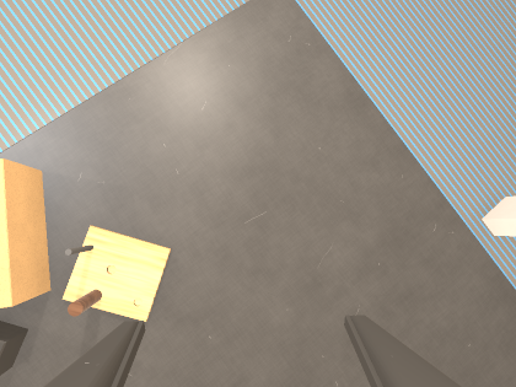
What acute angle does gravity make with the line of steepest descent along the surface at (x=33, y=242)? Approximately 0 deg.
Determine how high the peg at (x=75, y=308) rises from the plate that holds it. Approximately 5.5 centimetres.
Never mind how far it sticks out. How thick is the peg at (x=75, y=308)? Approximately 1.4 centimetres.
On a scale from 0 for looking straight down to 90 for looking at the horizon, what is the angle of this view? Approximately 12 deg.
